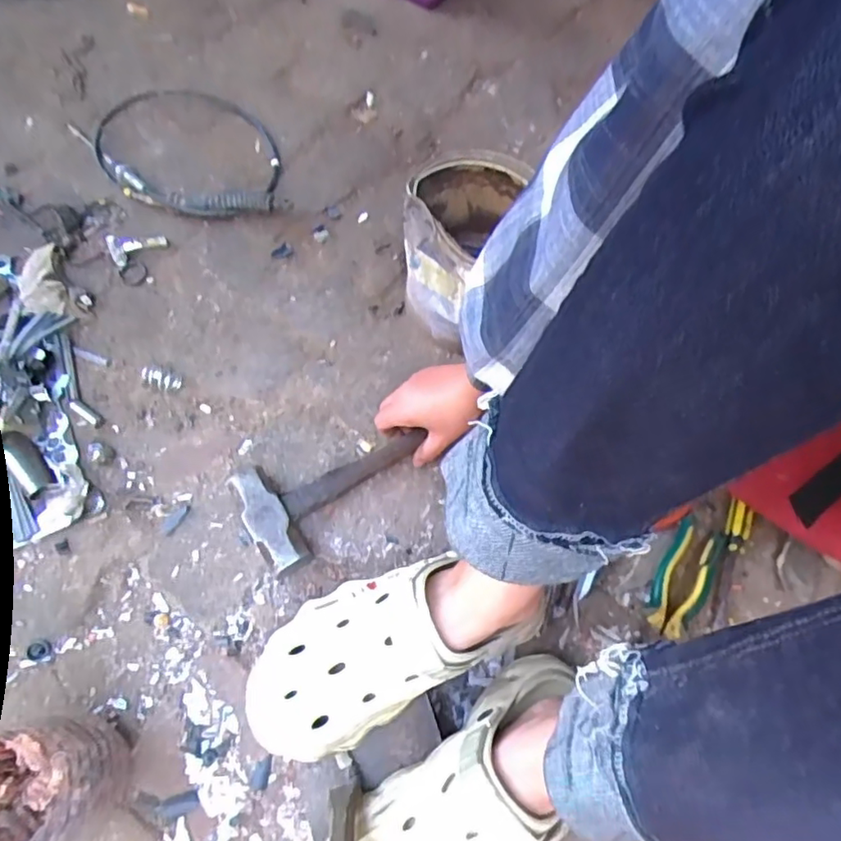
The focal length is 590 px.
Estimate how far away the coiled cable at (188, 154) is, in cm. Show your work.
Edge pixels: (67, 125), (281, 174)
Real size ≈ 26.8 cm
Size in pixels = √((281 − 67)² + (174 − 125)²) = 220 px
Distance from the camera = focal length × real size / size in pixels = 590 × 26.8 / 220 = 71.9 cm
